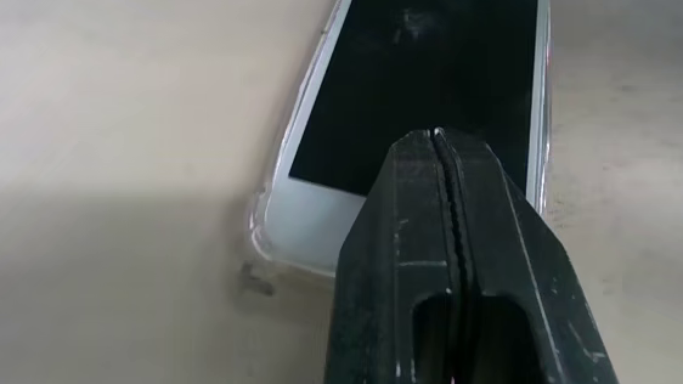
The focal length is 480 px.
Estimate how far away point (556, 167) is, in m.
0.112
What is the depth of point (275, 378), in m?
0.080
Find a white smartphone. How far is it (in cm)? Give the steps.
Location: (435, 41)
Opposite edges: (314, 62), (547, 145)
Size in the image = sqrt((547 - 314)^2 + (145 - 62)^2) = 247 px
Real size: about 6.0 cm
Depth = focal length * real size / size in the image = 480 * 6.0 / 247 = 11.7 cm
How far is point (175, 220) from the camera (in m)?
0.095
